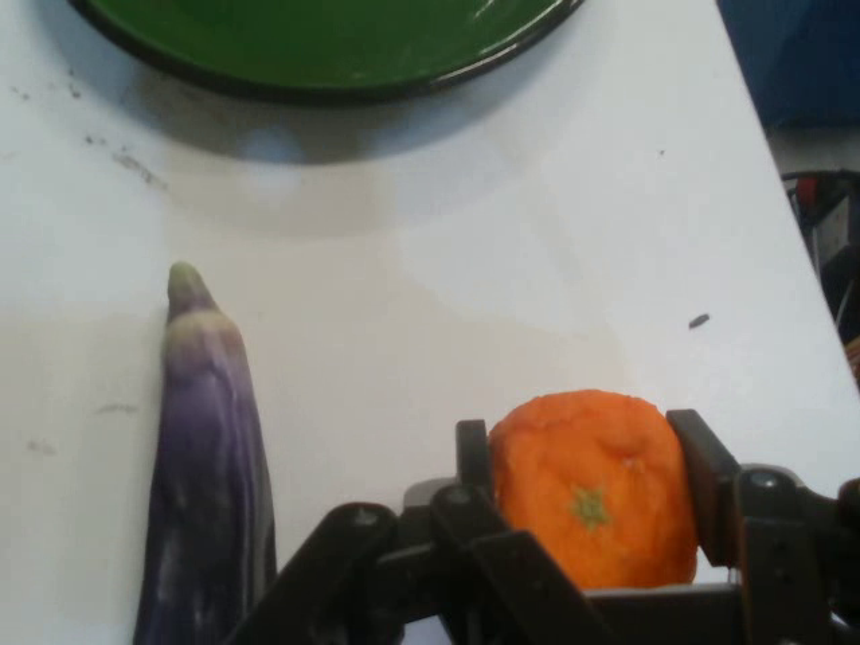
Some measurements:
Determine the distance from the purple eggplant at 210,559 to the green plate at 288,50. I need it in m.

0.186 m

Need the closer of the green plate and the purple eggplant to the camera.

the purple eggplant

